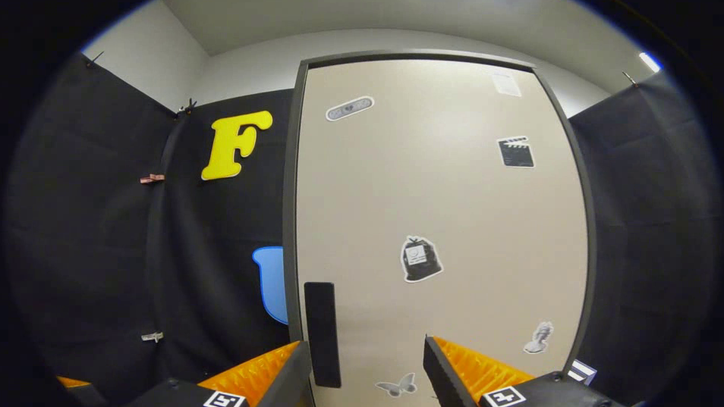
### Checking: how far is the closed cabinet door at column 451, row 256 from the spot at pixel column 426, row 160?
Close to 11.8 cm.

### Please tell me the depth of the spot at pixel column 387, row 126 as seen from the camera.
26.9 cm from the camera.

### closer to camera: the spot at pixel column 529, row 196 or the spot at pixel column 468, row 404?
The spot at pixel column 468, row 404 is closest.

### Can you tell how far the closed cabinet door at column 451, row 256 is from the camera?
22.7 cm from the camera.

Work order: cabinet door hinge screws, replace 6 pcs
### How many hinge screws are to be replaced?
The work order says to replace 6 pcs.

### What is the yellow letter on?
The black fabric

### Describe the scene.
A large beige door or panel with a dark frame and several small stickers fills most of the view. Black fabric hangs on both sides, with a yellow letter F and a blue shape on the left. Two gripper fingers with orange pads reach in from the bottom.

